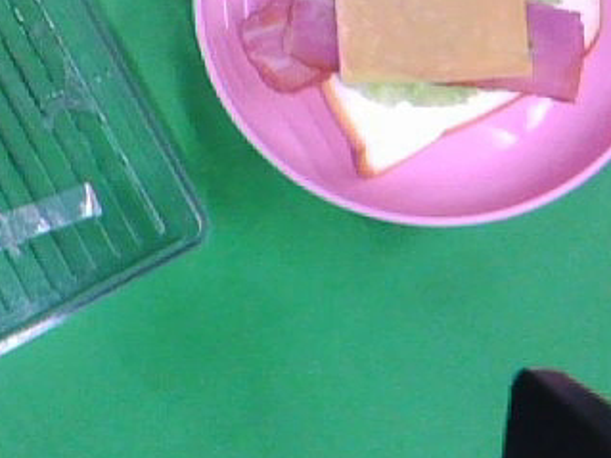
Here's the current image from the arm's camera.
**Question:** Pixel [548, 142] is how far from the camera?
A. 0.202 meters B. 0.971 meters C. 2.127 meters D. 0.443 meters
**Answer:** D. 0.443 meters

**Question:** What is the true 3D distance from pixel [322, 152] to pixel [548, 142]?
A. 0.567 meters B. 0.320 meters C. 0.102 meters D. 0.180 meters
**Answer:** C. 0.102 meters

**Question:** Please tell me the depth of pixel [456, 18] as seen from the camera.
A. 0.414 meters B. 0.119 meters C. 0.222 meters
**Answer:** A. 0.414 meters

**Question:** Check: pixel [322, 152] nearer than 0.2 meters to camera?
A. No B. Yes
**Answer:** A. No

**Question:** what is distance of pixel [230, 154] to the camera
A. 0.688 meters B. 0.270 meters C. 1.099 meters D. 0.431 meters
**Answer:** D. 0.431 meters

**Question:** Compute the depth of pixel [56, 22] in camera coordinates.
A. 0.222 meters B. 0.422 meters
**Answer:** B. 0.422 meters

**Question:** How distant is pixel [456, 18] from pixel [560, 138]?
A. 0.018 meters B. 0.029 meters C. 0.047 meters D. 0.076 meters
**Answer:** D. 0.076 meters

